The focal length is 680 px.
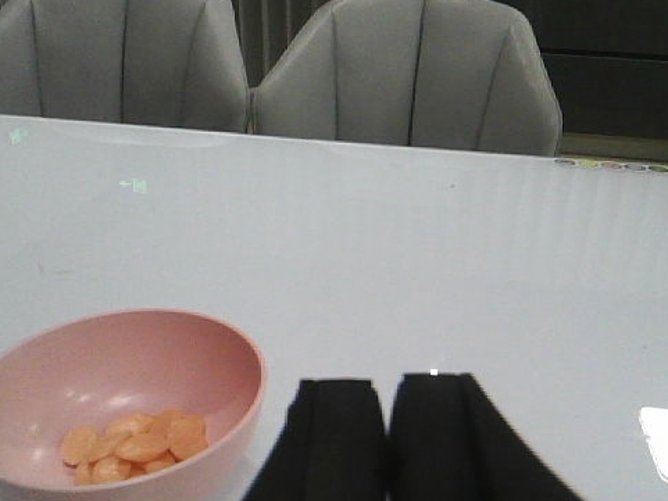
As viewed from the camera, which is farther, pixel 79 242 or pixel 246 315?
pixel 79 242

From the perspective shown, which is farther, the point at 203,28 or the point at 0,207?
the point at 203,28

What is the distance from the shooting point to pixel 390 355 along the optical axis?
17.93 inches

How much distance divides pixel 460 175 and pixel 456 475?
709 millimetres

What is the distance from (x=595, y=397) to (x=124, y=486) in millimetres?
284

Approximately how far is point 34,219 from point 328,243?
0.266m

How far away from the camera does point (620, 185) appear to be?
2.493 ft

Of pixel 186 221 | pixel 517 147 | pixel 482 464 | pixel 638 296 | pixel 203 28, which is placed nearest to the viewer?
pixel 482 464

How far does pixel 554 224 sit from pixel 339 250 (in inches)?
8.76

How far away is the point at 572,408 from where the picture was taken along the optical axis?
41.0cm

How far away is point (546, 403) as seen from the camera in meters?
0.413

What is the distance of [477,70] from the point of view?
1081mm

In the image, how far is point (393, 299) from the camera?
0.524 meters

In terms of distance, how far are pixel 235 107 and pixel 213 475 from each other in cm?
84.4

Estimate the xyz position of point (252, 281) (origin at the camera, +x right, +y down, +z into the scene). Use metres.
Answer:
(-0.064, 0.024, 0.543)

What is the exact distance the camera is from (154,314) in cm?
39.1

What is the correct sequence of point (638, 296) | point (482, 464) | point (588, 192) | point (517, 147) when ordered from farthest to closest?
point (517, 147), point (588, 192), point (638, 296), point (482, 464)

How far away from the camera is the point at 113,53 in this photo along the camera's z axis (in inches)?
47.15

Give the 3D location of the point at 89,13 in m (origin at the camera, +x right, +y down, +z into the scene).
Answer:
(-0.410, -0.400, 1.181)

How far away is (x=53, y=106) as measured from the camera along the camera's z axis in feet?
3.919

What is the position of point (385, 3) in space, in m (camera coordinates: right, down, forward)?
(0.086, -0.411, 1.133)

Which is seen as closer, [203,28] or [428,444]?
[428,444]
